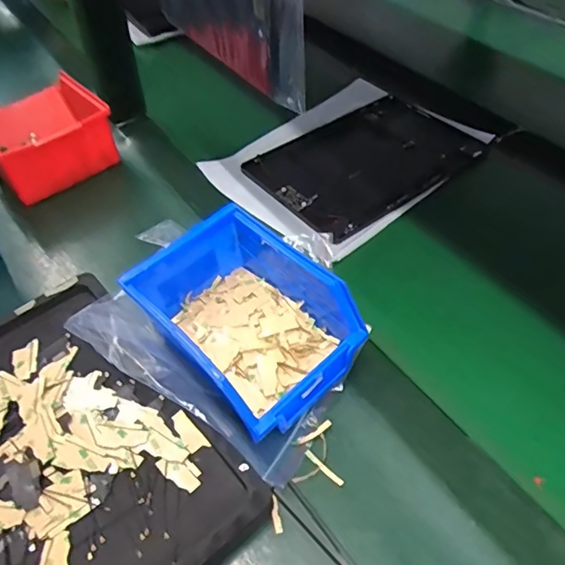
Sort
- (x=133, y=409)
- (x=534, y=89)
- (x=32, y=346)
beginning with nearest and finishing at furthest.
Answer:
1. (x=133, y=409)
2. (x=32, y=346)
3. (x=534, y=89)

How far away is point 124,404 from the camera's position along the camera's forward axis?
358 millimetres

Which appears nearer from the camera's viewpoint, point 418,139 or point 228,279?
point 228,279

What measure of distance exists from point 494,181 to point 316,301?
0.327 m

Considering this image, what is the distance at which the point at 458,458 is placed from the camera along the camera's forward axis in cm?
32.7

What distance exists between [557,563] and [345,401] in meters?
0.150

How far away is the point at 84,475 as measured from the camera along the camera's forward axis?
324 millimetres

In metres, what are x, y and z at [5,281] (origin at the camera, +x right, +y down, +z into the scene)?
(-0.265, -0.001, 0.489)

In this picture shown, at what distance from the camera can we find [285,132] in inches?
24.21

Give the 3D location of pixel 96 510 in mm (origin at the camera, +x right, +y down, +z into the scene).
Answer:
(-113, 139, 310)

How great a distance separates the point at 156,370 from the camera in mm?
358

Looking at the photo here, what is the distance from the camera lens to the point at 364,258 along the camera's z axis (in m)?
0.468

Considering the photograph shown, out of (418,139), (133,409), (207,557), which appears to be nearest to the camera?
(207,557)

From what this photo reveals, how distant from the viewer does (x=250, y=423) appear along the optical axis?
0.310 meters

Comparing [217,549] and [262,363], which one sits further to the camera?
[262,363]

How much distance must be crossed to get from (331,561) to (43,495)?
0.592ft

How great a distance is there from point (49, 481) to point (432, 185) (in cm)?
43.6

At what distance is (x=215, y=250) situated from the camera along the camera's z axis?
396 millimetres

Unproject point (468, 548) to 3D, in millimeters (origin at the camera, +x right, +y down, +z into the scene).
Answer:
(107, 152, 290)

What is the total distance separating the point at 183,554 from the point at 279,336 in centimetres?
15.0

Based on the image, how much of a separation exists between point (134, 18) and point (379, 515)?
2.579 ft

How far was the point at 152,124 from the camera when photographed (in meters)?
0.609

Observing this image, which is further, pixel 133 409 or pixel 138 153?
pixel 138 153
